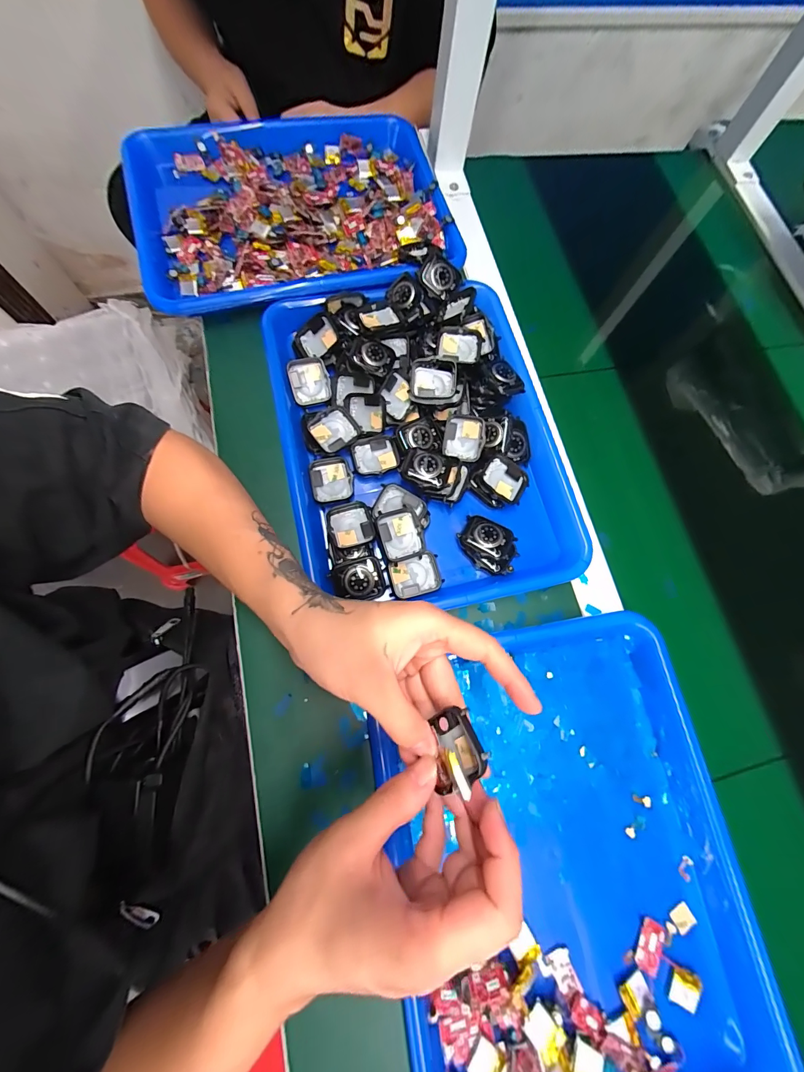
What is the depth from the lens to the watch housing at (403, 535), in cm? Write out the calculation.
Edge pixels: (392, 511), (409, 558)
True size across the line of sight: about 4.3 cm
Size in pixels = sqrt((409 - 392)^2 + (558 - 511)^2) = 50 px
Focal length: about 380 px
Depth = focal length * true size / size in pixels = 380 * 4.3 / 50 = 32.7 cm
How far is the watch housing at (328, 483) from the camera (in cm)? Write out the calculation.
Edge pixels: (331, 458), (331, 504)
True size across the line of sight: about 4.3 cm
Size in pixels = 504 - 458 = 46 px
Depth = focal length * true size / size in pixels = 380 * 4.3 / 46 = 35.5 cm
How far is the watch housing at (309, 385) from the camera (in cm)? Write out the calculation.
Edge pixels: (309, 357), (309, 407)
True size across the line of sight: about 4.9 cm
Size in pixels = 407 - 357 = 50 px
Depth = focal length * true size / size in pixels = 380 * 4.9 / 50 = 37.2 cm
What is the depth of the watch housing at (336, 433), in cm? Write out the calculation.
Edge pixels: (318, 412), (341, 450)
True size across the line of sight: about 4.1 cm
Size in pixels = sqrt((341 - 318)^2 + (450 - 412)^2) = 44 px
Depth = focal length * true size / size in pixels = 380 * 4.1 / 44 = 35.4 cm
